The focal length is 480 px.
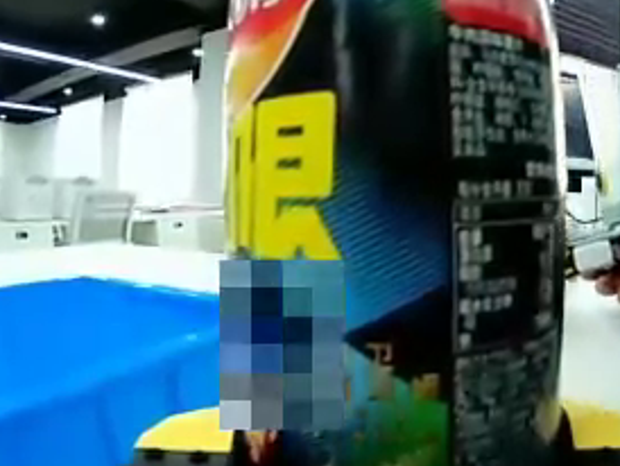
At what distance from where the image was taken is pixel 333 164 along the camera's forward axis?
0.203 feet

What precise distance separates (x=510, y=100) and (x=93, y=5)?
502.7 cm

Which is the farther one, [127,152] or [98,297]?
[127,152]

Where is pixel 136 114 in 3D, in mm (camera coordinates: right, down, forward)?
(-2314, -1470, 5841)

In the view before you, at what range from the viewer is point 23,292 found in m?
0.255

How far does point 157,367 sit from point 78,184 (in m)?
2.743

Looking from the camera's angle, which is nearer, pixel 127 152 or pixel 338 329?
pixel 338 329

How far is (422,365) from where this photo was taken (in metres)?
0.061

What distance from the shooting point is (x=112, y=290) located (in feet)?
0.968

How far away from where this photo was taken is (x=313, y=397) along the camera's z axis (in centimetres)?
6.6

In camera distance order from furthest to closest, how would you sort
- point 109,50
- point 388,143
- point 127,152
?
point 127,152 → point 109,50 → point 388,143

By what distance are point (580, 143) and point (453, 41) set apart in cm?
106.4

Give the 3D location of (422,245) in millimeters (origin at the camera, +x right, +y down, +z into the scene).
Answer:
(14, 2, 60)

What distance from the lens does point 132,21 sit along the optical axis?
4507mm

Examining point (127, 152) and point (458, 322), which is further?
point (127, 152)

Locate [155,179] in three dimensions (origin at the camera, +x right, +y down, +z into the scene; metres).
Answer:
(-1.912, -0.603, 5.611)

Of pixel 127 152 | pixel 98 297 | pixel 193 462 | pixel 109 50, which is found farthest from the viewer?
pixel 127 152

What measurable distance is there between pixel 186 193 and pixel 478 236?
17.701ft

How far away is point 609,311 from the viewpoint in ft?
1.363

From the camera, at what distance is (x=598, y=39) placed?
3.010 ft

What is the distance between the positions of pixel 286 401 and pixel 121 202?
294.5 cm

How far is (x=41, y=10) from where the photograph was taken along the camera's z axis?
393.7cm
